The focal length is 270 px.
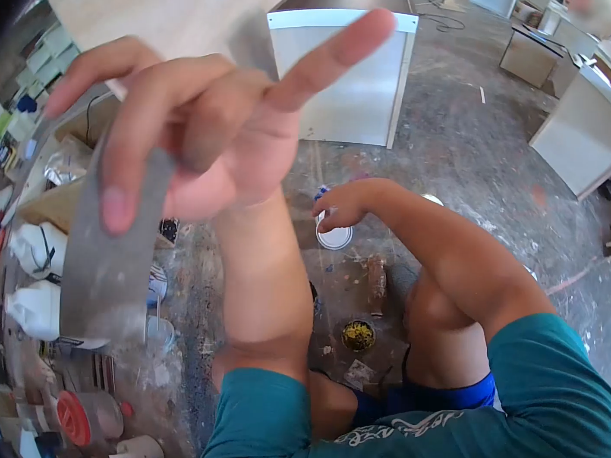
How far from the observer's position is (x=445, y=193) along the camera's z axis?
90.8 cm

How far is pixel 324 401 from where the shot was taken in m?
0.410

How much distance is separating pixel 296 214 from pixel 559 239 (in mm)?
1129

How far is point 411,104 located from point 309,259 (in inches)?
35.20

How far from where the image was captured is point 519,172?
35.96 inches

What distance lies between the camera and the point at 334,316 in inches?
30.81

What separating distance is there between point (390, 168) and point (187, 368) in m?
0.949

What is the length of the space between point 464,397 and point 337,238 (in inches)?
21.16

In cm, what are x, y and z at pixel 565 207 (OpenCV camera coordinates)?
(118.7, -13.1, 78.9)

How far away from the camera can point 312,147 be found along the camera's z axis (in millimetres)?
1095

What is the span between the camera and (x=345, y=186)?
1.296 ft

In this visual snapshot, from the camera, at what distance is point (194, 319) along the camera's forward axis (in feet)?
1.974

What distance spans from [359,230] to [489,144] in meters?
0.798

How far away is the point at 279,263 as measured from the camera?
0.236 metres

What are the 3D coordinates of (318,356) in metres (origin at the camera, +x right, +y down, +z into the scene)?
(0.028, 0.386, 0.747)

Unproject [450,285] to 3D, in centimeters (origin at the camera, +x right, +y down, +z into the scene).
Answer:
(17.5, 6.8, 28.5)

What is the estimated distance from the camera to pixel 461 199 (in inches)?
35.04
